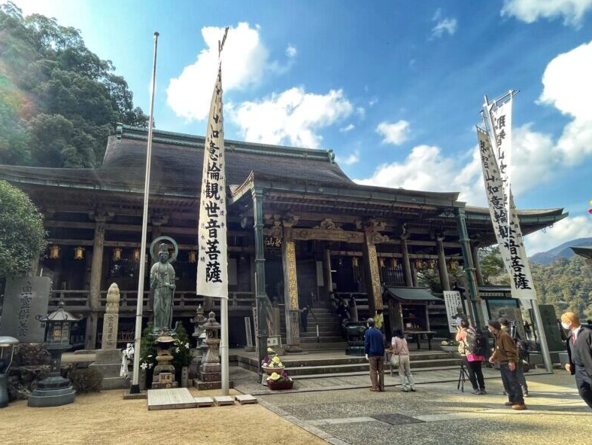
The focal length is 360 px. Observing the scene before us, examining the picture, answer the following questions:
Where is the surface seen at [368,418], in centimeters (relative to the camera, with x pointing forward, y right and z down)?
(581, 118, 316)

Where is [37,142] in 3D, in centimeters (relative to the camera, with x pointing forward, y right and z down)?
(2700, -1932, -597)

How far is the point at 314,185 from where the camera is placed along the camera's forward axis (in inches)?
511

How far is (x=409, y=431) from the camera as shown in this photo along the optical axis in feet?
16.5

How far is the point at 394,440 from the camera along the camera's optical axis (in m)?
4.58

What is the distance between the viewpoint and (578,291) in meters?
48.4

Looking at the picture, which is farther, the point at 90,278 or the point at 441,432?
the point at 90,278

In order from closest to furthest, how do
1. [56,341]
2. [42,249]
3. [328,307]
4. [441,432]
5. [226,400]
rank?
[441,432] < [226,400] < [56,341] < [42,249] < [328,307]

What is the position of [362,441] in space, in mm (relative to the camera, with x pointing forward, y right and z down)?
(4533, 846, 2763)

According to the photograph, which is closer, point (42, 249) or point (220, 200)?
point (220, 200)

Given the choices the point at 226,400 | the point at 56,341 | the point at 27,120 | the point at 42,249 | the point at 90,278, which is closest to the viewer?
the point at 226,400

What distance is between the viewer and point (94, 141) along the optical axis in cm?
3012

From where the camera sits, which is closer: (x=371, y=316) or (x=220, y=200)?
(x=220, y=200)

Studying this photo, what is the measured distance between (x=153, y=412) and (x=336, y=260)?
14.5m

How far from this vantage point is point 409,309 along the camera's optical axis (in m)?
15.6

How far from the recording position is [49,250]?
1436 cm

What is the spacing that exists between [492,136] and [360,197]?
473 cm

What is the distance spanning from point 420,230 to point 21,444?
18.0 meters

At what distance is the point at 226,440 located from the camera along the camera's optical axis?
467 cm

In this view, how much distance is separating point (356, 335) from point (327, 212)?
5536 mm

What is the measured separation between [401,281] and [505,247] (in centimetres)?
936

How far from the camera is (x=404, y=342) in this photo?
338 inches

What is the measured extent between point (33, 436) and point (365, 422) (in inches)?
188
